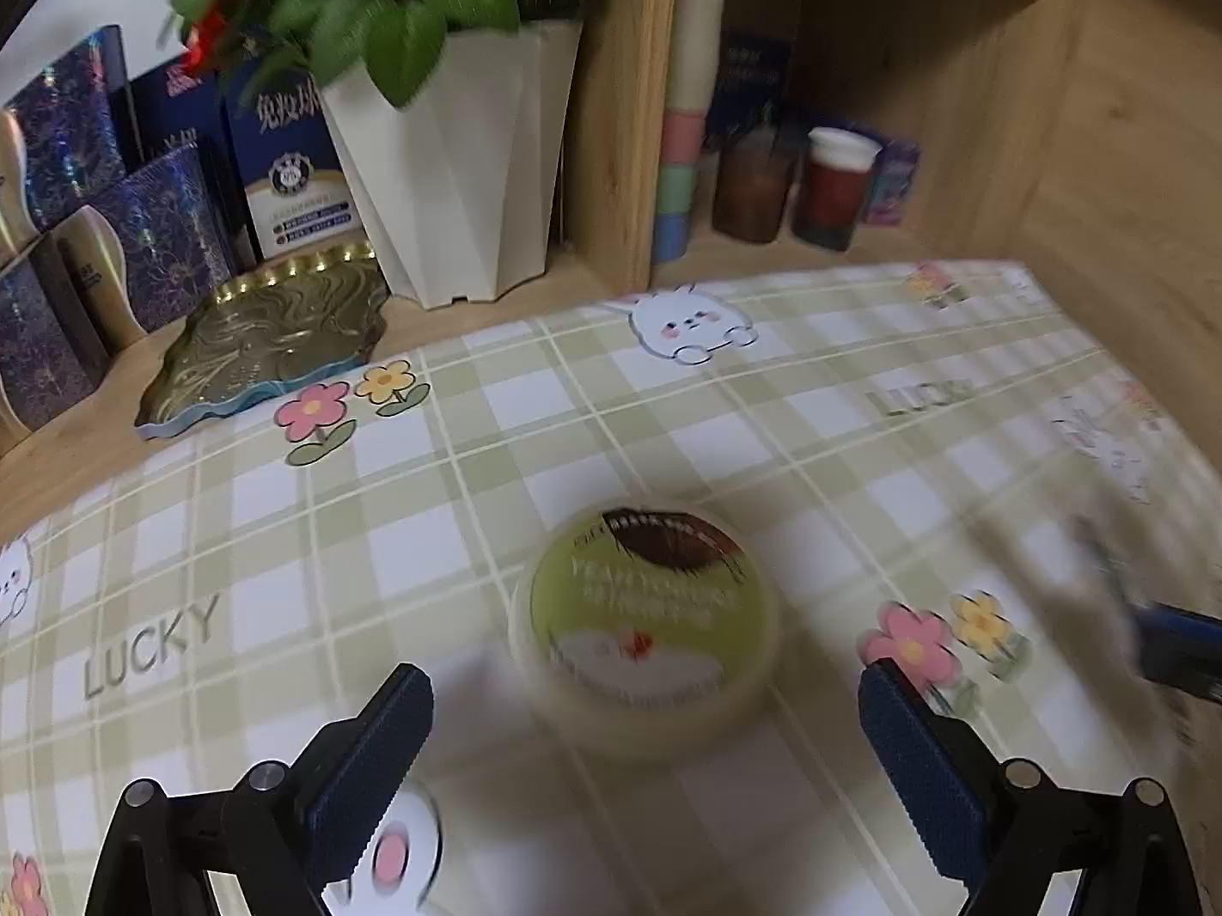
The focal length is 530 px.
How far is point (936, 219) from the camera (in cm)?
47.8
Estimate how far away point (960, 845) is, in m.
0.059
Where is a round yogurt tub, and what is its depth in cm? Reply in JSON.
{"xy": [643, 630], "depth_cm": 15.2}
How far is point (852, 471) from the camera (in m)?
0.224
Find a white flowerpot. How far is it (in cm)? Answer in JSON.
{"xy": [452, 180], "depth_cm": 24.6}
